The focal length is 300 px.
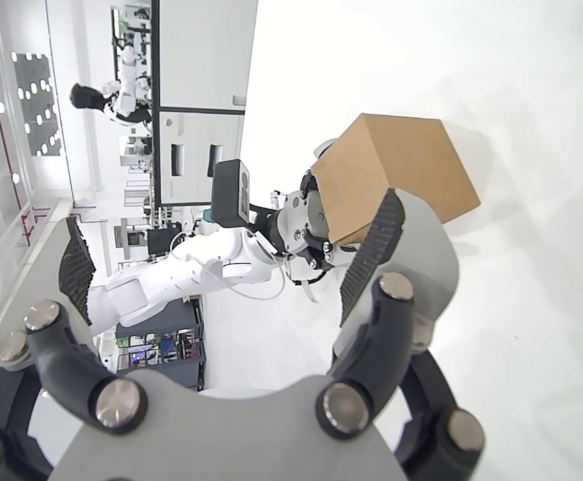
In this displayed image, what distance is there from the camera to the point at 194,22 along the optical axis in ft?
2.40

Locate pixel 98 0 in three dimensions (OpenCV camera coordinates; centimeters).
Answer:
(-352.1, -440.5, 442.8)

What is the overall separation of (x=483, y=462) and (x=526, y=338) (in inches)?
4.30

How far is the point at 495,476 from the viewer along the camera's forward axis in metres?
0.25

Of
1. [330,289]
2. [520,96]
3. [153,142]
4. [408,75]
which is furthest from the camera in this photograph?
[153,142]

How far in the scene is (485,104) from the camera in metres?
0.23

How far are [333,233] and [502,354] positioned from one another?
14.7cm

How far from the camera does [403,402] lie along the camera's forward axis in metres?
0.34

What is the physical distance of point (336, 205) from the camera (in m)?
0.27

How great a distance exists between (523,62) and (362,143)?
11.5cm

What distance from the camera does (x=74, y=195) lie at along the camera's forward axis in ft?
18.36

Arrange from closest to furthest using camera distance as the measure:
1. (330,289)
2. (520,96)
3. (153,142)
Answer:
(520,96), (330,289), (153,142)

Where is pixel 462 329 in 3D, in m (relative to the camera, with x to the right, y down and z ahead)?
(0.134, 0.071, 0.269)

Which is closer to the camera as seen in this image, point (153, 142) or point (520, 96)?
point (520, 96)

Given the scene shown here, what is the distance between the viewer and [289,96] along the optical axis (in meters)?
0.50

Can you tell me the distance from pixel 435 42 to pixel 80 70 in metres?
6.98

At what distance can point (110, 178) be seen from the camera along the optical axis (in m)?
5.61

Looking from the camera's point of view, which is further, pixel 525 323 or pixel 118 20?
pixel 118 20

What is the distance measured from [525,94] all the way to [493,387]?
0.21 m

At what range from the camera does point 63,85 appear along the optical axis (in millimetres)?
4831

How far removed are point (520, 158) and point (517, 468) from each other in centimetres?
21.3

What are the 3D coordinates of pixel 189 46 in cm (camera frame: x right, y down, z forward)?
(-29.1, -54.8, 75.8)

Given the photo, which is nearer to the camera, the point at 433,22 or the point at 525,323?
the point at 525,323
